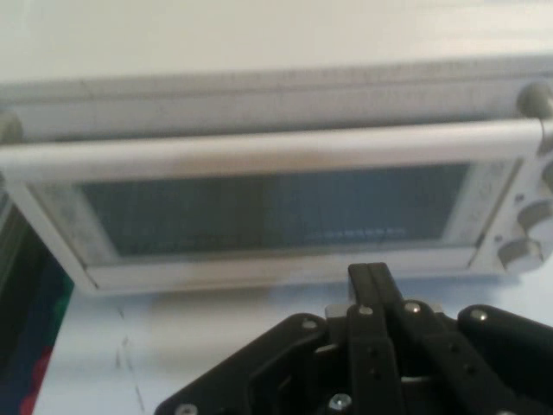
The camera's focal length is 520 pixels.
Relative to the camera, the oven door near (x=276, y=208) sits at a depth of 477 millimeters.
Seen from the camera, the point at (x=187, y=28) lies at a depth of 357 millimeters.
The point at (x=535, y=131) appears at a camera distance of 330 millimeters.
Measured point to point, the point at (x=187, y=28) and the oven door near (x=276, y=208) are 182 millimeters apart.
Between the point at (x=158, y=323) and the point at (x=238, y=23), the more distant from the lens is the point at (x=158, y=323).
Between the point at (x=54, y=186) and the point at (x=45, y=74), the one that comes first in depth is the point at (x=45, y=74).
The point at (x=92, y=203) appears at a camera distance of 452 millimeters.
